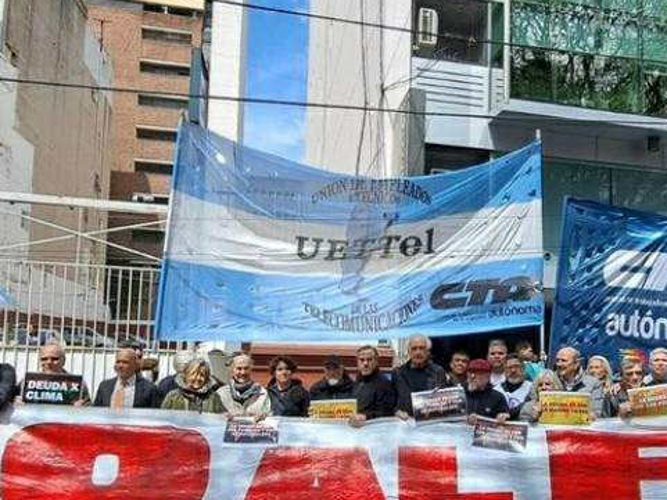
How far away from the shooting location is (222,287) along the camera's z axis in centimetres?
768

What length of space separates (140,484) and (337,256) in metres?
3.00

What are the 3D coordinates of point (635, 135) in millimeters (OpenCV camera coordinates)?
(6007, -2275, 15324)

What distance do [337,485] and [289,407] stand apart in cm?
100

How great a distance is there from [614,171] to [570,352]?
9.70 metres

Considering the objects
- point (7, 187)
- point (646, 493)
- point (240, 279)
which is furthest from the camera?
point (7, 187)

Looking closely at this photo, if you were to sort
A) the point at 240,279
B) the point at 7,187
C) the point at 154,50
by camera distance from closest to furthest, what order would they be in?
the point at 240,279 < the point at 7,187 < the point at 154,50

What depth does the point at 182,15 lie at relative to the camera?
67.7m

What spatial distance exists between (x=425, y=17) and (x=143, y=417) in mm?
11548

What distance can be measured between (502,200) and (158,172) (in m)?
58.0

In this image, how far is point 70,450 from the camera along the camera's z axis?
235 inches

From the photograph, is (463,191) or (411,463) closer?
(411,463)

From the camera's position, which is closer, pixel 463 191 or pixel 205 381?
pixel 205 381

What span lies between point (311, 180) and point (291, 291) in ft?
3.79

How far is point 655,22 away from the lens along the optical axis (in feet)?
50.2

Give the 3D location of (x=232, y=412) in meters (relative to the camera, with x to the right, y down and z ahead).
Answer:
(-0.78, 1.29, 6.28)

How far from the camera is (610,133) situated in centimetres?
1531

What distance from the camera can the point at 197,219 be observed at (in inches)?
307

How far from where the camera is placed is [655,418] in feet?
19.1

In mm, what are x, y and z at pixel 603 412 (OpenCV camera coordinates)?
(2324, 1389, 6461)

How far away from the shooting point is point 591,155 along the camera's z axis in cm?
1532

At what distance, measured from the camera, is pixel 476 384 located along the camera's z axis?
6328mm

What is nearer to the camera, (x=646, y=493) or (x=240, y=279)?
(x=646, y=493)
